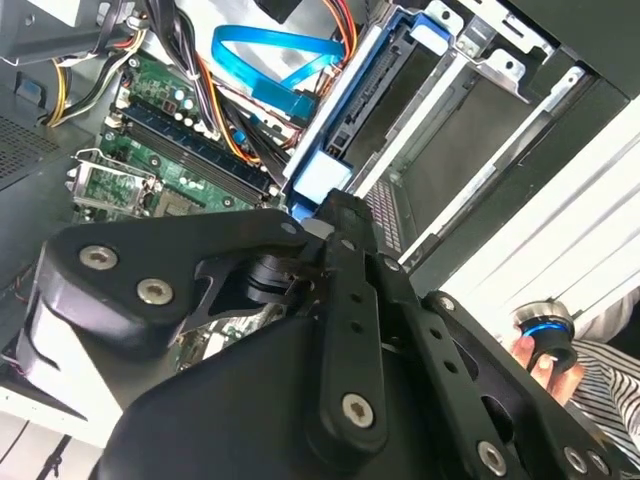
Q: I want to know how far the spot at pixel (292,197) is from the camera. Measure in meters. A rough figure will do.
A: 0.22 meters
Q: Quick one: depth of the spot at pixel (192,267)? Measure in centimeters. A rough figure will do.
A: 8 centimeters
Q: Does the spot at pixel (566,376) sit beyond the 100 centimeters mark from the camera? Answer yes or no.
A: no
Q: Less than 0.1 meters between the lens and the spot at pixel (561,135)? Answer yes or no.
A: no
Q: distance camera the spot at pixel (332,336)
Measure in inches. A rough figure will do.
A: 3 inches
